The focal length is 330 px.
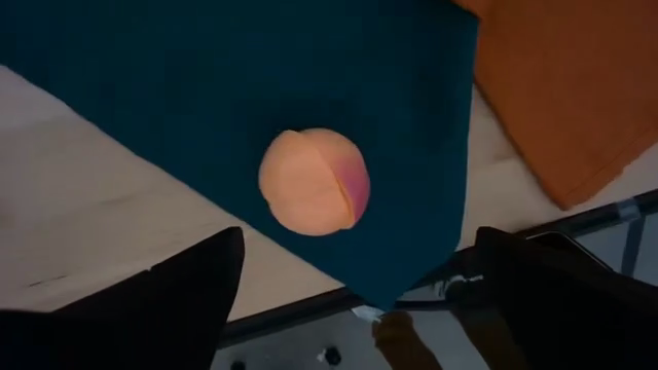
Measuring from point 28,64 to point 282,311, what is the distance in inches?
7.71

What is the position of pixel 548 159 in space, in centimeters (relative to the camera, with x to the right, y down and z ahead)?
(14.1, -1.8, 21.4)

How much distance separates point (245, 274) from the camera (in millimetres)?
218

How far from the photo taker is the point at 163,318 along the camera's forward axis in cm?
6.4

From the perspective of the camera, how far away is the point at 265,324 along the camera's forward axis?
0.781ft

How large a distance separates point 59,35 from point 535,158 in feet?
0.867

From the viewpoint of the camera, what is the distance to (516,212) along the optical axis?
232 millimetres

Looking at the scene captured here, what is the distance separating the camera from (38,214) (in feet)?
0.589

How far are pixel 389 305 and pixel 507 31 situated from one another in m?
0.189

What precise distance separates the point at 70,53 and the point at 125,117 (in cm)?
3.4

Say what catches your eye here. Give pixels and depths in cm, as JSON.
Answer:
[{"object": "green cloth", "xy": [207, 103], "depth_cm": 16.7}]

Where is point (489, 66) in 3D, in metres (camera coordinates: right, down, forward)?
(0.088, -0.067, 0.183)

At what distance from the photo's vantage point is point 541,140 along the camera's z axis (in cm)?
20.8

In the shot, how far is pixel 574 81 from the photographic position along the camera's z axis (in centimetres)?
19.5

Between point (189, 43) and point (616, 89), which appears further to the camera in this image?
point (616, 89)

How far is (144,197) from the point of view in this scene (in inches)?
7.29

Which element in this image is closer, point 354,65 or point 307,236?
point 354,65

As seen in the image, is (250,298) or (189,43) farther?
(250,298)
